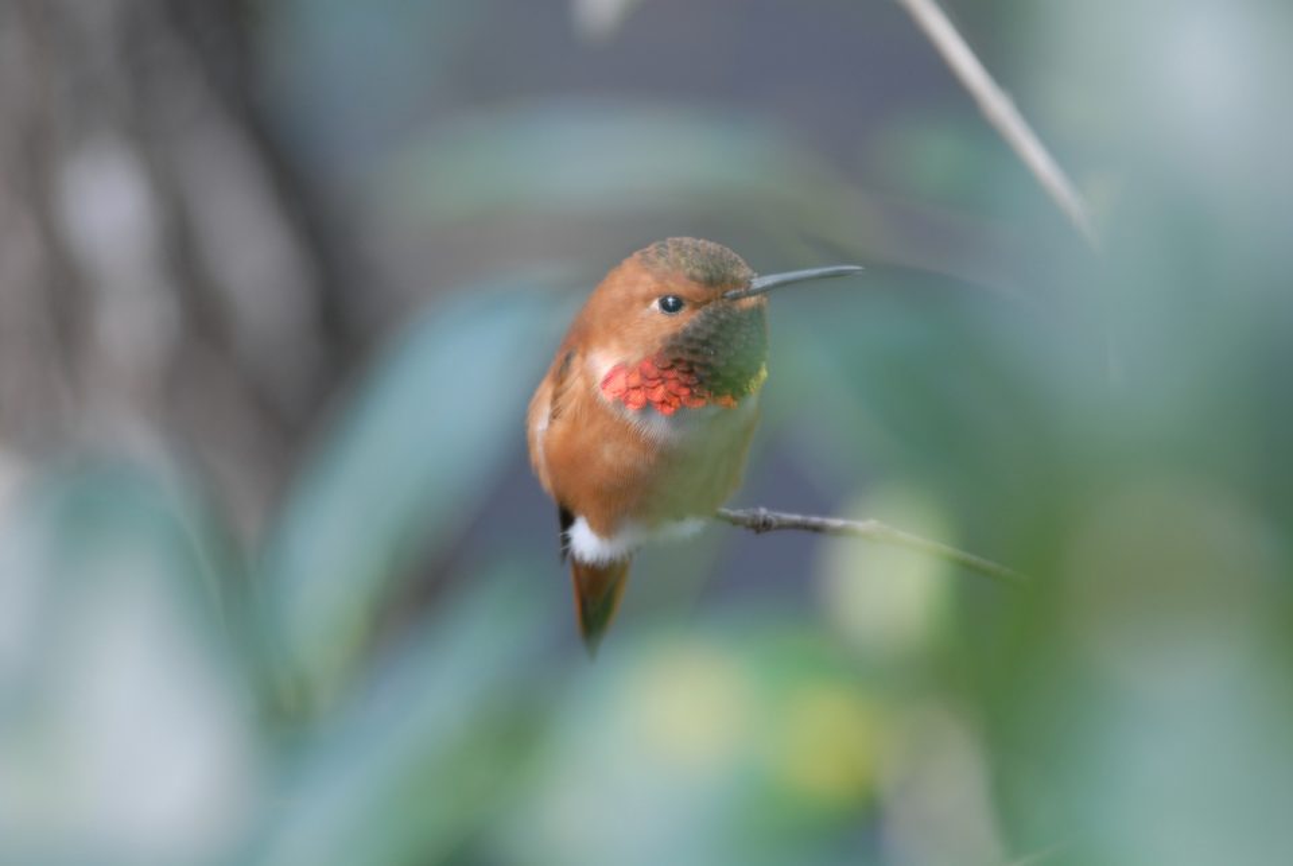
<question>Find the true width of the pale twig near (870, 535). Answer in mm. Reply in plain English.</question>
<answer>3 mm</answer>
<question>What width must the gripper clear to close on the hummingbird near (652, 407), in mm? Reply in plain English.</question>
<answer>33 mm, roughly.</answer>
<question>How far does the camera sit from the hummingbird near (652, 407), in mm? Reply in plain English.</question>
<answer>Approximately 346 mm.</answer>
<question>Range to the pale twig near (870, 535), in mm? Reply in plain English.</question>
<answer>Its depth is about 324 mm.</answer>
